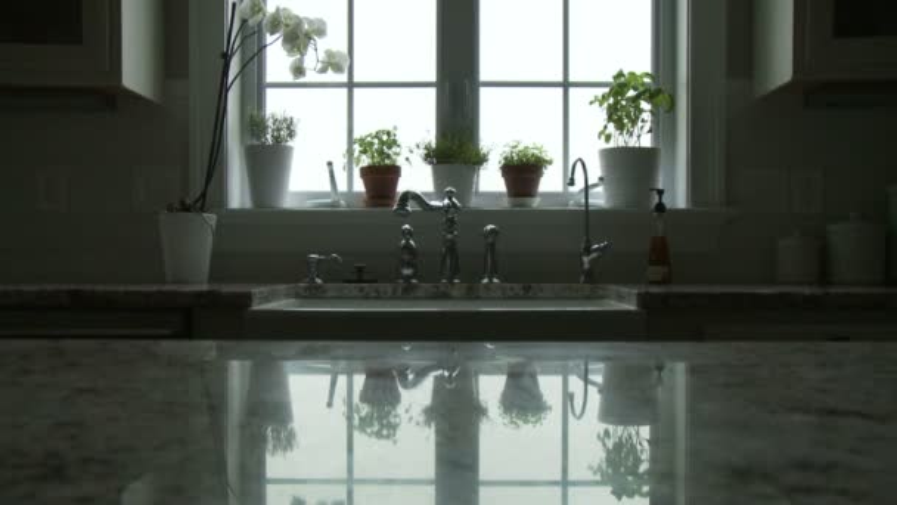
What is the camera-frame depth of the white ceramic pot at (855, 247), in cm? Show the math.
Edge pixels: (855, 217), (855, 285)
Actual size across the view ≈ 18.8 cm
Apparent size = 285 - 217 = 68 px
Focal length ≈ 770 px
Depth = focal length · actual size / apparent size = 770 · 18.8 / 68 = 212.9 cm
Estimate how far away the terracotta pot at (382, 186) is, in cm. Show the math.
Edge pixels: (380, 164), (380, 207)
Actual size across the view ≈ 13.4 cm
Apparent size = 207 - 164 = 43 px
Depth = focal length · actual size / apparent size = 770 · 13.4 / 43 = 240.0 cm
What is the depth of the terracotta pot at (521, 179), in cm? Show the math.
Edge pixels: (501, 172), (544, 172)
Actual size across the view ≈ 13.4 cm
Apparent size = 544 - 501 = 43 px
Depth = focal length · actual size / apparent size = 770 · 13.4 / 43 = 240.0 cm
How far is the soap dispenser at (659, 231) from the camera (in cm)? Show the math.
Edge pixels: (659, 187), (659, 285)
Actual size across the view ≈ 26.9 cm
Apparent size = 285 - 187 = 98 px
Depth = focal length · actual size / apparent size = 770 · 26.9 / 98 = 211.4 cm
